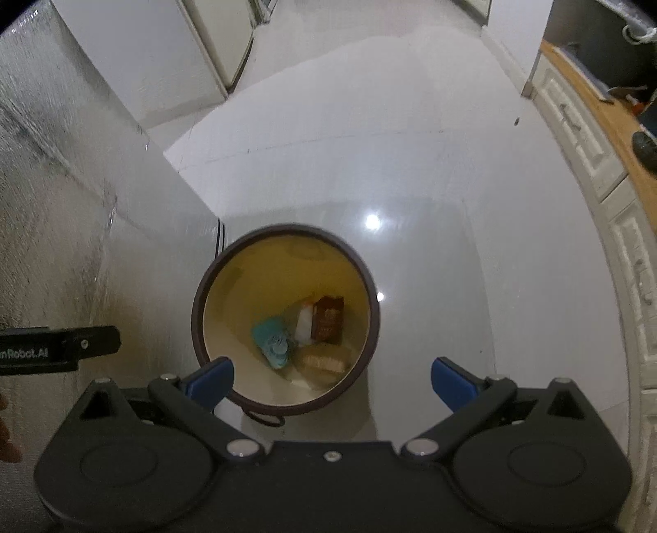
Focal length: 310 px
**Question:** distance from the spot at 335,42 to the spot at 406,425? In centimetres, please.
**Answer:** 134.6 centimetres

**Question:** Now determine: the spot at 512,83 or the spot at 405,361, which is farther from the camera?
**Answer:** the spot at 512,83

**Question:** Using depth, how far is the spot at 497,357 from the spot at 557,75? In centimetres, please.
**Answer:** 82.4 centimetres

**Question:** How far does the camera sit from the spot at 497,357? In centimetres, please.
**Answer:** 55.8 centimetres

